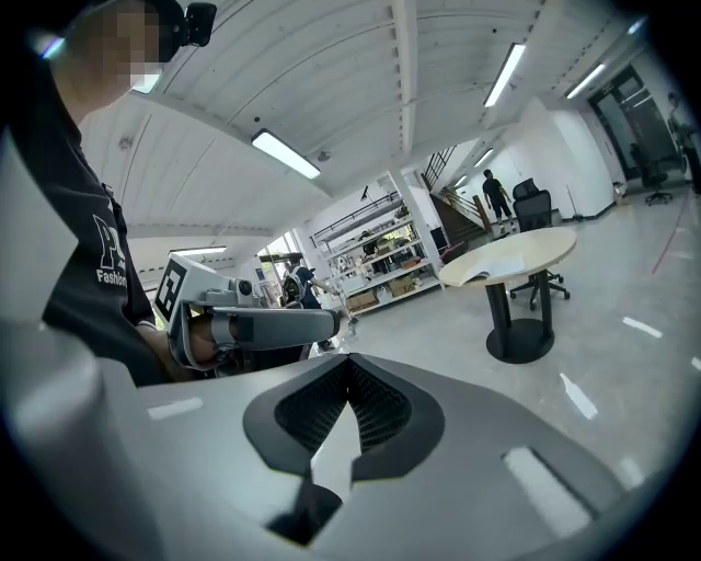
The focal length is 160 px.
<question>For this image, determine the depth of the spot at pixel (382, 254). Use a full sentence.</question>
<answer>The spot at pixel (382, 254) lies at roughly 318 centimeters from the camera.</answer>
<question>Do you think the spot at pixel (367, 343) or the spot at pixel (271, 151) is closer to the camera? Use a full sentence.</question>
<answer>Weighing the spot at pixel (367, 343) against the spot at pixel (271, 151) for camera distance, the nearer is the spot at pixel (271, 151).</answer>
<question>Can you tell me whether the spot at pixel (428, 272) or the spot at pixel (262, 274) is closer to the camera? Use a full sentence.</question>
<answer>Of the spot at pixel (262, 274) and the spot at pixel (428, 272), the one nearer the lens is the spot at pixel (428, 272).</answer>
<question>Tell me if the spot at pixel (366, 132) is nearer to the camera than 400 centimeters. (Y/N)</question>
<answer>Y.</answer>
<question>What's the depth to the spot at pixel (415, 134)? Use a full sentence.</question>
<answer>The distance between the camera and the spot at pixel (415, 134) comes out to 254 centimeters.</answer>
<question>Next, the distance between the spot at pixel (428, 272) and the spot at pixel (382, 254). Use a full sentence.</question>
<answer>The estimated distance from the spot at pixel (382, 254) to the spot at pixel (428, 272) is 119 centimeters.</answer>
